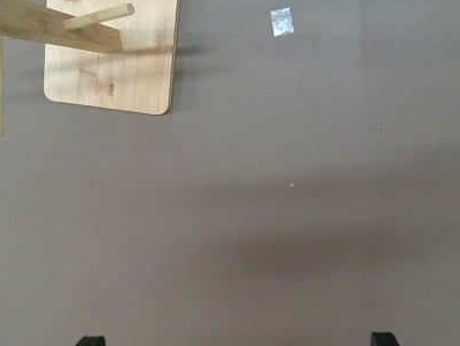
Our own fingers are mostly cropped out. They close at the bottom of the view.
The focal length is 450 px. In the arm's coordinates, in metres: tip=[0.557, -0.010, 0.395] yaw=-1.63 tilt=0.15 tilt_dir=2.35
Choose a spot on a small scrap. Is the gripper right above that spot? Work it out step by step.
Small scrap: at (282, 22)
Going straight down, the gripper lands at: (294, 160)
Gap right in the image: about -0.013 m
Gap up in the image: about 0.164 m
Image right, in the arm's axes = (cos(yaw), sin(yaw)) = (cos(-1.63), sin(-1.63)) = (-0.059, -0.998)
Image up, in the arm's axes = (-sin(yaw), cos(yaw)) = (0.998, -0.059)
Move = gap right * image right + gap up * image up = -0.013 * (-0.059, -0.998) + 0.164 * (0.998, -0.059) = (0.164, 0.003) m
Goal = tip + move = (0.557, -0.010) + (0.164, 0.003) = (0.721, -0.007) m
Length of the move = sqrt(0.164^2 + 0.003^2) = 0.164 m
Lined up (within 0.02 m)? 0.164 >= 0.02, so no
